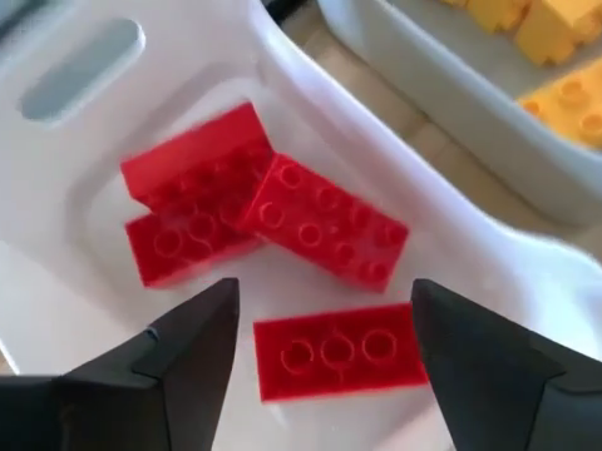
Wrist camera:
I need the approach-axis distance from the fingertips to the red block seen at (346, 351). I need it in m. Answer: 0.033 m
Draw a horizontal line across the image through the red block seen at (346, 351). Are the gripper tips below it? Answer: no
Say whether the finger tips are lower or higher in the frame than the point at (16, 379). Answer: higher
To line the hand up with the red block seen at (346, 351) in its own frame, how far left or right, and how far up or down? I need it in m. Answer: right: 0.009 m, then down: 0.041 m
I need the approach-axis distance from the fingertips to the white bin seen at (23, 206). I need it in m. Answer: 0.075 m
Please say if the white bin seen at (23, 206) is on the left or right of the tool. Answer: left
